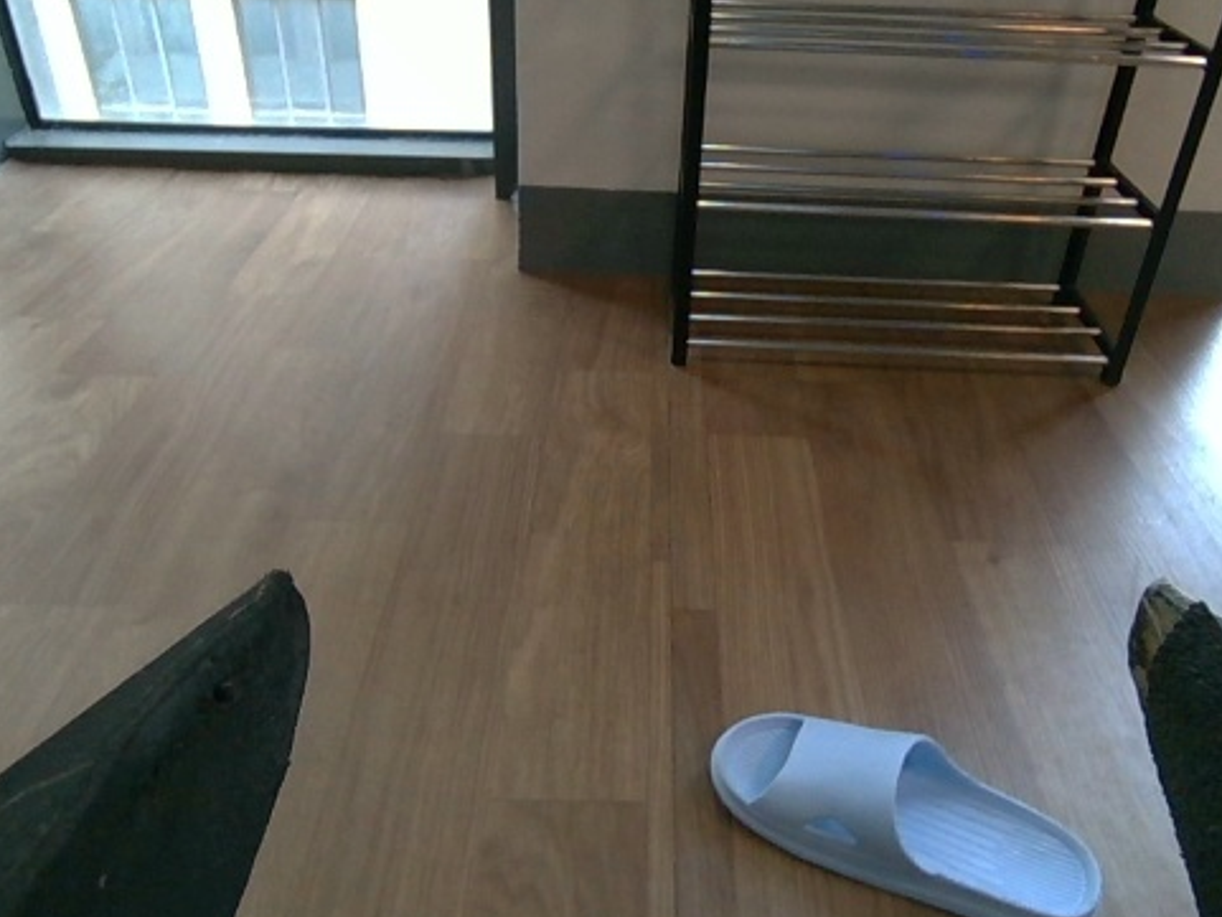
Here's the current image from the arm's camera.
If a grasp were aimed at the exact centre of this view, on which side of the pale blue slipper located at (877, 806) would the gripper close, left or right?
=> Left
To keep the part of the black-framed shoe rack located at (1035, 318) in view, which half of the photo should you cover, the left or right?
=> Left
